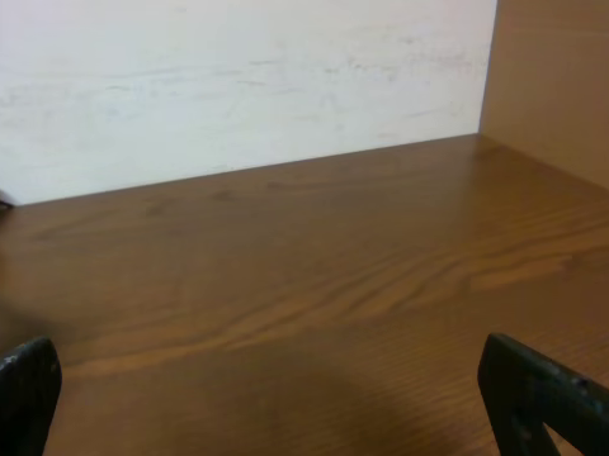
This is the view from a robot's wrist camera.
What's farther from the viewpoint: the spot at pixel (534,91) or the spot at pixel (608,332)? Answer in a sentence. Answer: As for the spot at pixel (534,91) and the spot at pixel (608,332), the farther away is the spot at pixel (534,91).
I'd like the distance from the camera to the spot at pixel (289,194). [cm] Answer in a sentence. Answer: Relative to the camera, the spot at pixel (289,194) sits at a depth of 54.1 cm.
From this vantage point, how far off is the spot at pixel (308,90)? [cm] Answer in a sentence. Answer: The spot at pixel (308,90) is at a depth of 59.1 cm.
Distance from camera to the spot at pixel (343,47) minus distance to the spot at pixel (246,291): what is it? [cm] Answer in a sentence. Answer: The distance from the camera to the spot at pixel (343,47) exceeds that to the spot at pixel (246,291) by 20.5 cm.
Give me the depth of the spot at pixel (534,56). [cm] Answer in a sentence. Answer: The spot at pixel (534,56) has a depth from the camera of 59.3 cm.
